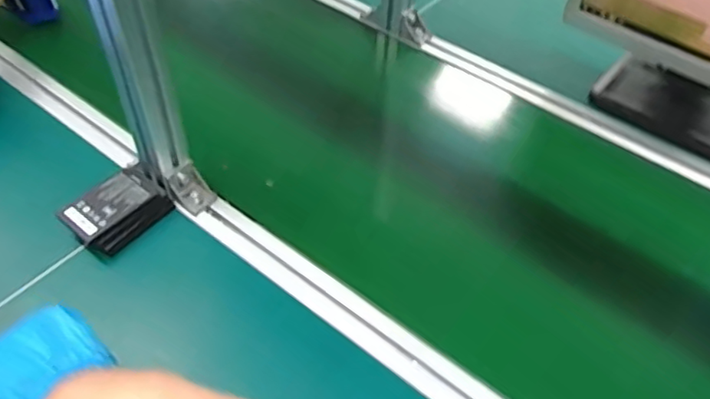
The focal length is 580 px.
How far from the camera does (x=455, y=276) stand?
1.237 meters

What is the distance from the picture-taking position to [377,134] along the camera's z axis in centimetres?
109.3

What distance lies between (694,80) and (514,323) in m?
0.616

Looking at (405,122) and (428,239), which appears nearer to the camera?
(405,122)

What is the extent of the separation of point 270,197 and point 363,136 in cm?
20.8

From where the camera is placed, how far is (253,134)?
0.989 m

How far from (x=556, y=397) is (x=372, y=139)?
647mm

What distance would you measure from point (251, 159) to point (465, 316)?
577mm

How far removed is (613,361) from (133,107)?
0.990 m

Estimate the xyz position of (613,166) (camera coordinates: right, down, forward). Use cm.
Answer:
(47.2, -6.1, 106.2)

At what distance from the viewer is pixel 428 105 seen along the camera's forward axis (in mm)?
1054

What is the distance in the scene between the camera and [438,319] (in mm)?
1258

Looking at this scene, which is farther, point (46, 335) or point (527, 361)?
point (527, 361)

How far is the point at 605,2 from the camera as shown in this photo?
0.774 meters

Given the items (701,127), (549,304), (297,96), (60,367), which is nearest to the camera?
(60,367)

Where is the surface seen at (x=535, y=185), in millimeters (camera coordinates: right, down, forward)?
(356, -28, 1146)

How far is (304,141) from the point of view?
3.413ft

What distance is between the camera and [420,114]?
3.495 feet

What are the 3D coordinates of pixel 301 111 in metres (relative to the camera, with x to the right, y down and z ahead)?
(-0.092, -0.151, 0.999)

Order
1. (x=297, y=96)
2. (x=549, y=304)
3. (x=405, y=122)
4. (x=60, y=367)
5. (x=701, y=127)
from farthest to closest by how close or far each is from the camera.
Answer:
(x=549, y=304), (x=405, y=122), (x=297, y=96), (x=701, y=127), (x=60, y=367)

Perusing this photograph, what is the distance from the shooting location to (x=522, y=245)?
3.901ft

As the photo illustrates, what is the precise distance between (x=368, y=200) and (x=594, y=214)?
43.4cm
